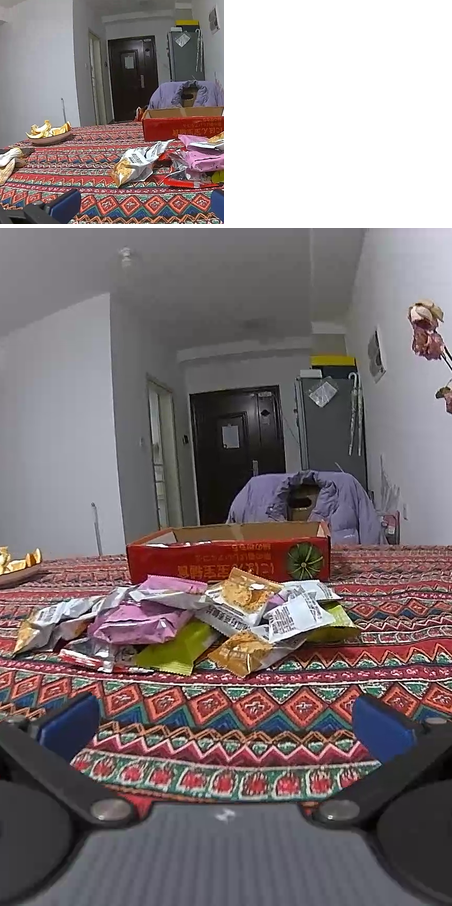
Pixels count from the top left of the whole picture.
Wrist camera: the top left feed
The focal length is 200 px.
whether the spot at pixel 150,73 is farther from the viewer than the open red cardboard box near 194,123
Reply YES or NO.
YES
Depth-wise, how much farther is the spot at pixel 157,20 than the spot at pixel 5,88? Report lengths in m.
1.32
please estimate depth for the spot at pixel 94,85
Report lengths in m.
4.05
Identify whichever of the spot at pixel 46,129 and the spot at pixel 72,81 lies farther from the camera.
spot at pixel 72,81
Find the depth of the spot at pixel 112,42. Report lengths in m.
4.96
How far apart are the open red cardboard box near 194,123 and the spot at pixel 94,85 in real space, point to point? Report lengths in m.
3.60
